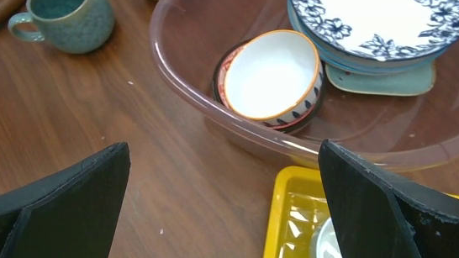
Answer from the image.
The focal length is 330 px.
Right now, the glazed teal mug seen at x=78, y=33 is 38.7 centimeters from the gripper tips.
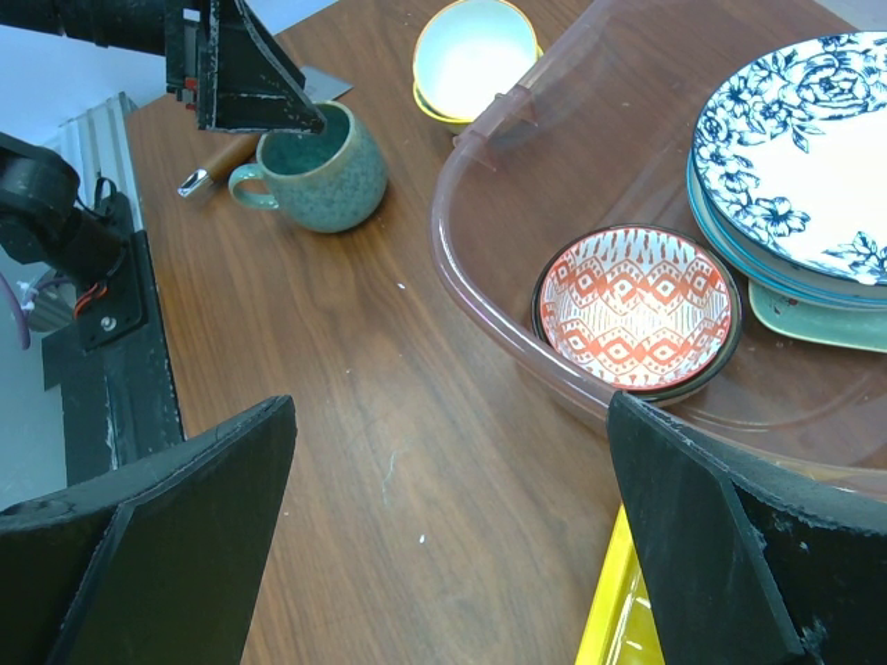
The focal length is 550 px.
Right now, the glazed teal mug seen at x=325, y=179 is 35.8 centimeters from the gripper tips.
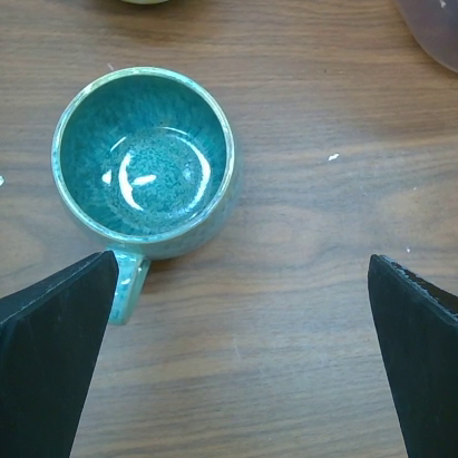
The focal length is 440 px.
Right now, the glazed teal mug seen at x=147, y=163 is 16.6 centimeters from the gripper tips.
